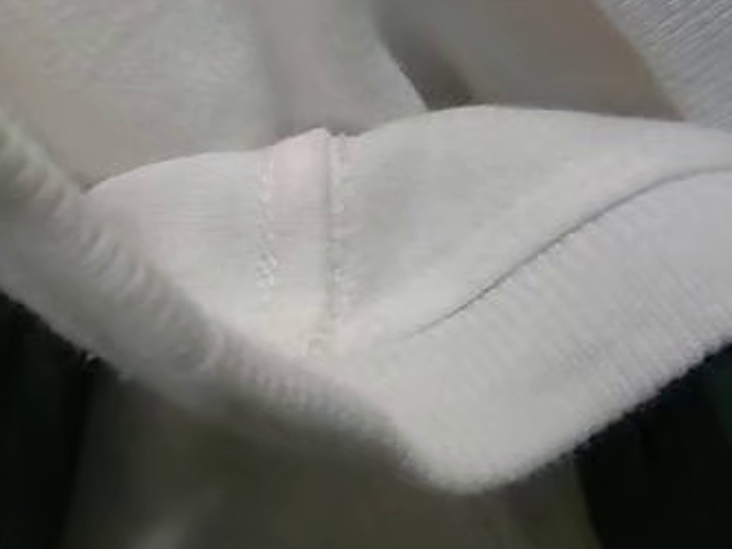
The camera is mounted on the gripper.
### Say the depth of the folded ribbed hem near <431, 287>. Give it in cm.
Roughly 7.6cm from the viewpoint.

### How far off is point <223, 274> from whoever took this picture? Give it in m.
Approximately 0.080m.

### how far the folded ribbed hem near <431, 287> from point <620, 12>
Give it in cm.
It's about 2.9cm.

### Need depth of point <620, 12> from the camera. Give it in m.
Somewhere near 0.079m.

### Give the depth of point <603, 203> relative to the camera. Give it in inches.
That's 2.8in.

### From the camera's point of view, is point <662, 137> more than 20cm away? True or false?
false

